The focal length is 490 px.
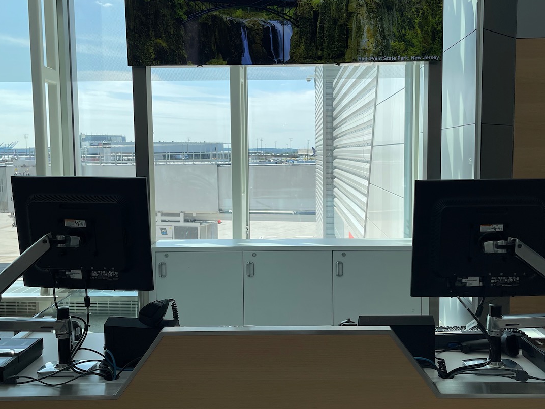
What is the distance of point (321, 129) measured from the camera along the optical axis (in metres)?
4.67

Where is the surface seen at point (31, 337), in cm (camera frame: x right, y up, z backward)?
(-98, -54, -201)

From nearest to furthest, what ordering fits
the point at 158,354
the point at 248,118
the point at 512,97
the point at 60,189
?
the point at 158,354 → the point at 60,189 → the point at 512,97 → the point at 248,118

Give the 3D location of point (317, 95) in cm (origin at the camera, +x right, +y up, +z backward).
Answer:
(43, 104, -463)

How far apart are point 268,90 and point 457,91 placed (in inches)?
67.8

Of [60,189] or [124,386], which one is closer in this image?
[124,386]

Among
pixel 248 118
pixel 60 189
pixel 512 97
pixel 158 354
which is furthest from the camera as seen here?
pixel 248 118

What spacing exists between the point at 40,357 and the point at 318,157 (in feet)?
10.8

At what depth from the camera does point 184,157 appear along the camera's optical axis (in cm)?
470

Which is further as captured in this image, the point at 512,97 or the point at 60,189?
the point at 512,97

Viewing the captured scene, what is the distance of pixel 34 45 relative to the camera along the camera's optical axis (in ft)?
14.0

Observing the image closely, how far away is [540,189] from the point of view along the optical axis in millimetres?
1610

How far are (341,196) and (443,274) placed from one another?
3.17 m

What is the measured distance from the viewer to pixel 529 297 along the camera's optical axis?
345 centimetres

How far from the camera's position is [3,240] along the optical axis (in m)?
4.89

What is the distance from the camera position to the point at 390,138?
470 centimetres

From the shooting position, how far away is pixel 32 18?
14.0 feet

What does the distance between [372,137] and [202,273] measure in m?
2.20

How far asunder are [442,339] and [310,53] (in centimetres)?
231

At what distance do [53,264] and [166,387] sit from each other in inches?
25.5

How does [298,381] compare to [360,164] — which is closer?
[298,381]

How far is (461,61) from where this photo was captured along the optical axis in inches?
136

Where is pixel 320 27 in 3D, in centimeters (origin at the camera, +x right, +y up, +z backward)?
(35, 128, -351)
